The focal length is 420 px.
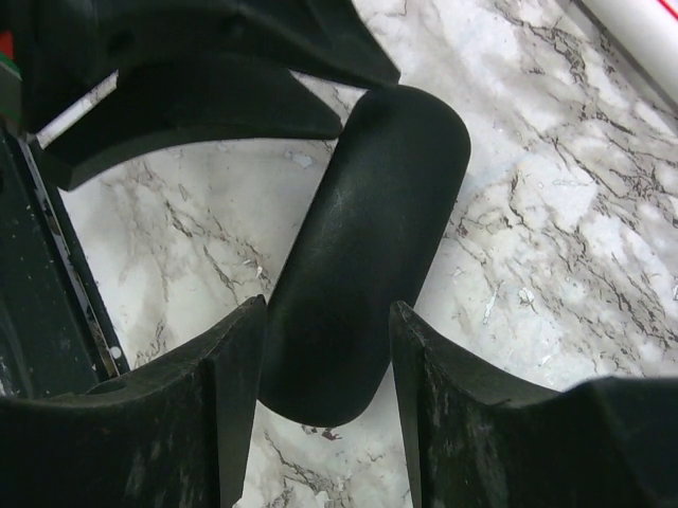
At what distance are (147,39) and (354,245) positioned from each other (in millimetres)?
102

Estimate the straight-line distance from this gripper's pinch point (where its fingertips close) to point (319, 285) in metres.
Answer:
0.026

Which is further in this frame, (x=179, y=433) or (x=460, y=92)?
(x=460, y=92)

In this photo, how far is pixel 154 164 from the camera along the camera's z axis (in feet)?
0.870

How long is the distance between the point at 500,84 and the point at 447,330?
0.137 m

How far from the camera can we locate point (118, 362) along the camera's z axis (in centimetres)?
25.1

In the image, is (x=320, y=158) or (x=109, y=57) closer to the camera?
(x=109, y=57)

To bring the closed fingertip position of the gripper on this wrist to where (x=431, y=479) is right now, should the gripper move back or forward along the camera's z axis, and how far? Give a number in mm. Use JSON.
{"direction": "back", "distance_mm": 70}

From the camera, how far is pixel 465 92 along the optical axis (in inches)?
9.00

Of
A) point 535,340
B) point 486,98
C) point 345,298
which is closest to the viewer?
point 345,298

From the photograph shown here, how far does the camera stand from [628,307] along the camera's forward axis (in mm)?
195

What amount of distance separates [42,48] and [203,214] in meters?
0.162

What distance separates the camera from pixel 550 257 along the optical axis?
0.206 meters

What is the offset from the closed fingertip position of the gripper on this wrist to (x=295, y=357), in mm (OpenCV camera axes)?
(-14, 22, 23)

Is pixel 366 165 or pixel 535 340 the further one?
pixel 535 340

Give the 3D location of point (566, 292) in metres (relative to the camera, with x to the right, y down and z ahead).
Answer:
(0.110, 0.018, 0.202)

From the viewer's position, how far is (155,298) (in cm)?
25.0

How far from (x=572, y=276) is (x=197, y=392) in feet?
0.615

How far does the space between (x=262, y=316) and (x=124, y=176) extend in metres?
0.184

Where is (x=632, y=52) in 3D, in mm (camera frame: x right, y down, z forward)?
(143, -101, 202)

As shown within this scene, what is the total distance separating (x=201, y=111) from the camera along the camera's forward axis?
15.6 centimetres

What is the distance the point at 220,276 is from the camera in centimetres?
24.3

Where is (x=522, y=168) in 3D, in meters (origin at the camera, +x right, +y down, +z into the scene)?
(0.094, -0.046, 0.216)

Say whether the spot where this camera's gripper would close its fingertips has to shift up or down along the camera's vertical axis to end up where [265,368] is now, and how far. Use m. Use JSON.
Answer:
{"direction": "down", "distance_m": 0.027}

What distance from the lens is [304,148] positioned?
0.802 feet

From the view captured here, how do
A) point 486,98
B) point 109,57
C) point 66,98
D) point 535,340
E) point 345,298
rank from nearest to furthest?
point 109,57
point 66,98
point 345,298
point 535,340
point 486,98

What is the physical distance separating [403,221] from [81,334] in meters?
0.218
